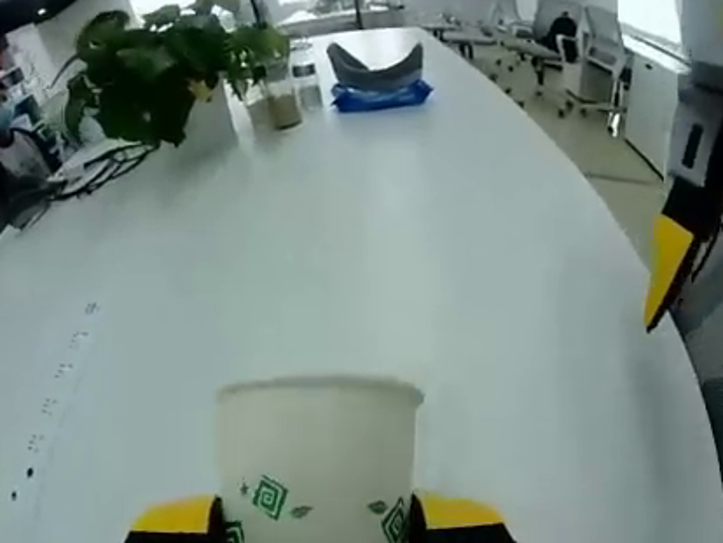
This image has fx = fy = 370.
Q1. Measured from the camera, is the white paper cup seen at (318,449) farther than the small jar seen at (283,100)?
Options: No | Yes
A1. No

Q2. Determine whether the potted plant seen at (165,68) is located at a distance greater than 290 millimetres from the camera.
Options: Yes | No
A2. Yes

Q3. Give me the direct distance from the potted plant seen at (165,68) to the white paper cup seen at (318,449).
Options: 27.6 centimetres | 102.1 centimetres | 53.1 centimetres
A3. 53.1 centimetres

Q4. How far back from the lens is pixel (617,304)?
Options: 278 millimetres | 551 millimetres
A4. 278 millimetres

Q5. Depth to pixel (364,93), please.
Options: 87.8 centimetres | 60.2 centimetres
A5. 60.2 centimetres

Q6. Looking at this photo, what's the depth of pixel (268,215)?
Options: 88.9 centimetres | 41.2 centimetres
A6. 41.2 centimetres

